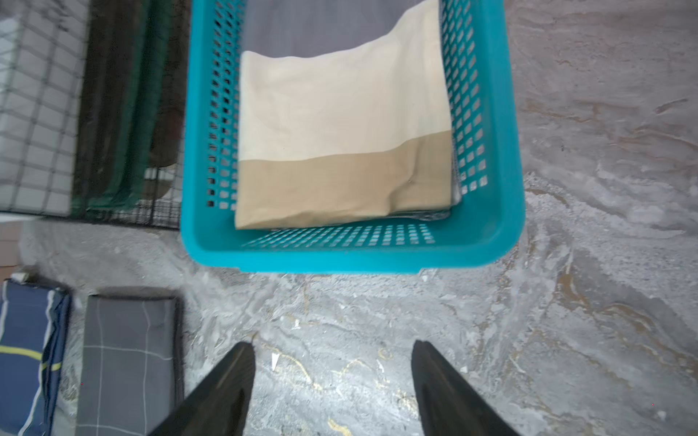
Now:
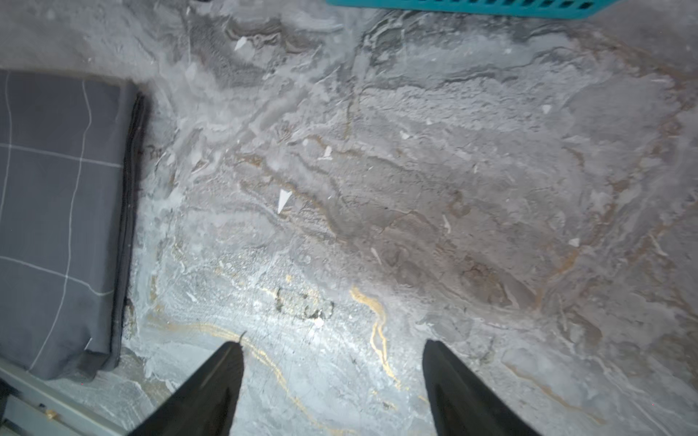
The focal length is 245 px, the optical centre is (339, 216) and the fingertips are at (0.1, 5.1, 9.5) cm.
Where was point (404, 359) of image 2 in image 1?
out of view
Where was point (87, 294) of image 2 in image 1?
out of view
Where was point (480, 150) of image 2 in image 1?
[390, 311]
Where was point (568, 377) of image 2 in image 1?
out of view
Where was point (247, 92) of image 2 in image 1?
[241, 288]
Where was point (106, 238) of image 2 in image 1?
[167, 406]
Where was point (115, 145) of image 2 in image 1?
[166, 340]
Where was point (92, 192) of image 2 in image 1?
[156, 376]
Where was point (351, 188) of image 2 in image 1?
[316, 347]
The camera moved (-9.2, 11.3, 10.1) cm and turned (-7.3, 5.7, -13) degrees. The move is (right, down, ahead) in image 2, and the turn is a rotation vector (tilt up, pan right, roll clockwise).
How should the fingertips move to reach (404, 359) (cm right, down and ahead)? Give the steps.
Match in image 1: out of view, so can't triangulate
Depth ≈ 17.8 cm
Right of the camera ≈ 4.7 cm
Down from the camera ≈ 9.8 cm
Offset = (right, down, depth) − fingertips = (4.7, 9.8, 17.8) − (0.1, 5.1, 9.5) = (4.6, 4.7, 8.3) cm
Between the fingers? no
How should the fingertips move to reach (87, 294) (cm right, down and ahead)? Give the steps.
Match in image 1: out of view, so can't triangulate
Depth ≈ 20.5 cm
Right of the camera ≈ -21.1 cm
Down from the camera ≈ 6.1 cm
Offset = (right, down, depth) − fingertips = (-21.1, 6.1, 20.5) − (0.1, 5.1, 9.5) = (-21.2, 1.0, 11.0) cm
Between the fingers? no
